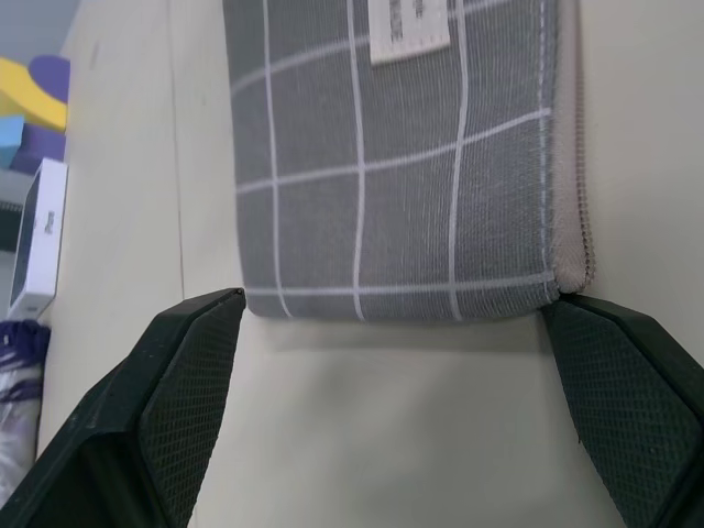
Question: Is pixel (561, 452) or is pixel (37, 421) the farther one from the camera? Use a full sentence.
Answer: Of pixel (561, 452) and pixel (37, 421), the more distant from the viewpoint is pixel (37, 421).

Question: How far does pixel (239, 303) lie from the point of view of this shot? Tell me briefly.
Answer: The distance between the lens and pixel (239, 303) is 9.9 cm.

Question: how far is it pixel (239, 303) to pixel (29, 452)
Use a full sentence.
Answer: Measured in 3D, the distance from pixel (239, 303) to pixel (29, 452) is 44.3 cm.

Question: Check if pixel (172, 372) is closer to camera than pixel (267, 255). Write 1 for yes and 0 for no.
Answer: 1

Question: Give the depth of pixel (629, 131) relative to the camera. Use a full sentence.
Answer: As far as I can tell, pixel (629, 131) is 9.0 cm from the camera.

Question: How far back from the lens is pixel (29, 452)? Tell me briefly.
Answer: Pixel (29, 452) lies at roughly 39.9 cm from the camera.

